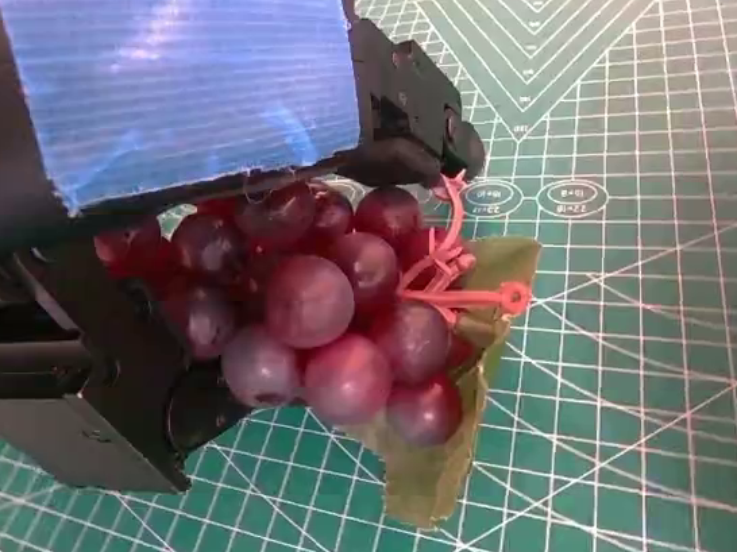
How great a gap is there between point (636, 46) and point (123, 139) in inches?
8.28

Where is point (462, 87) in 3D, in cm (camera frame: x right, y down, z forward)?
(3.9, -7.8, 21.8)

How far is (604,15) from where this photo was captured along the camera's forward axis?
0.22 meters

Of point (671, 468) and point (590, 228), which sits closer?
point (671, 468)

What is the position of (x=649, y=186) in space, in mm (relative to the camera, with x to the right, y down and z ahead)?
(87, -28, 164)

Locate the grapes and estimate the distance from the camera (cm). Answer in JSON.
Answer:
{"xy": [317, 319], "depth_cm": 10.3}

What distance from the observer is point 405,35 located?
0.826 feet

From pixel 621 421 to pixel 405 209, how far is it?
0.07m

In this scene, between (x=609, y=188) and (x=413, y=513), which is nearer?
(x=413, y=513)

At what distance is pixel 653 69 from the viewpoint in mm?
193

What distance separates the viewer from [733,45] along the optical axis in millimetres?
189

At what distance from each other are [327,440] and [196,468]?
40 mm

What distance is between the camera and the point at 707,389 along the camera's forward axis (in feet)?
0.42

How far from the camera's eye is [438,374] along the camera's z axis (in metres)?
0.12

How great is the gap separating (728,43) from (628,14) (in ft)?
0.14

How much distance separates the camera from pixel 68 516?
15.6 cm

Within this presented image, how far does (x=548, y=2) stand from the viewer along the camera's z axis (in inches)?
9.26
